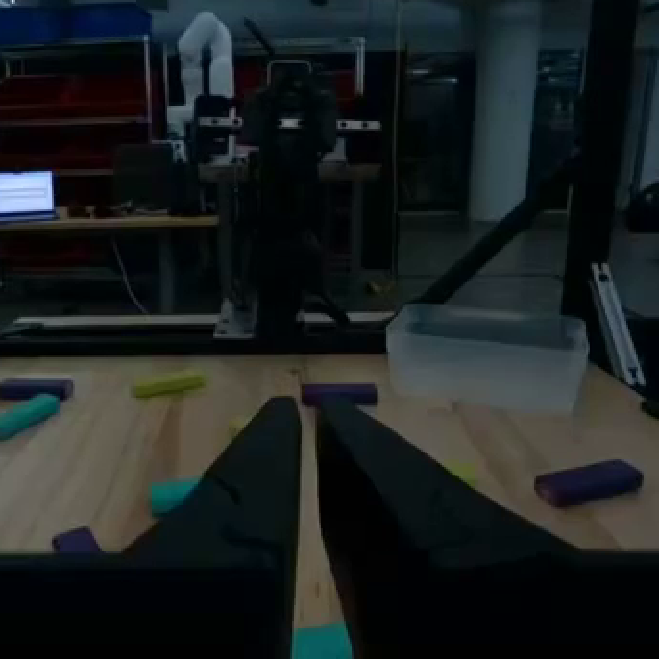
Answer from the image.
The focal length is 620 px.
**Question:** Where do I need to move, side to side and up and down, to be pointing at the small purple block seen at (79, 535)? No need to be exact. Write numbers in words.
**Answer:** twelve centimetres to the left / twenty-one centimetres down

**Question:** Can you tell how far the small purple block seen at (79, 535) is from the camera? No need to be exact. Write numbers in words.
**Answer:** forty centimetres

